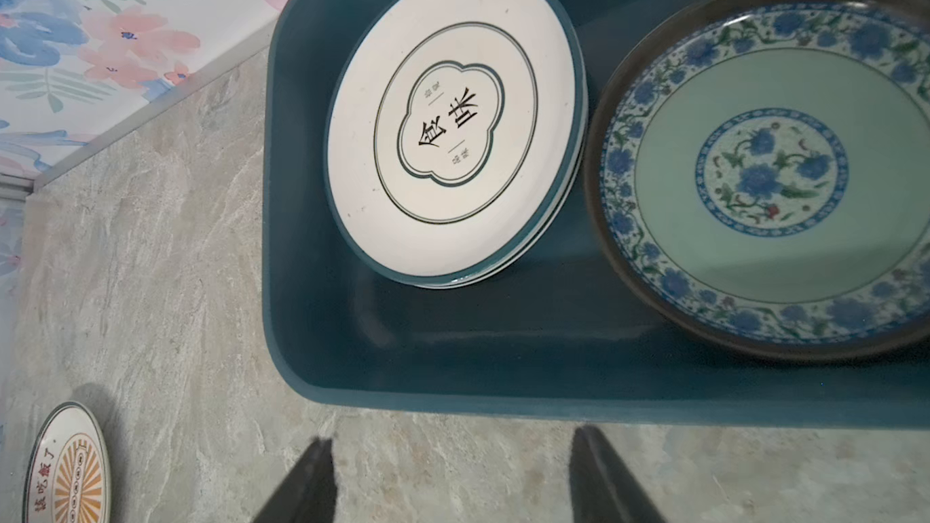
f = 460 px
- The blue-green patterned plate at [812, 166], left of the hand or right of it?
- Easy: right.
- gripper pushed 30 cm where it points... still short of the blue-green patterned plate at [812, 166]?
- No.
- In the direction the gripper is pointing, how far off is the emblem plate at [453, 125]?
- Approximately 0.205 m.
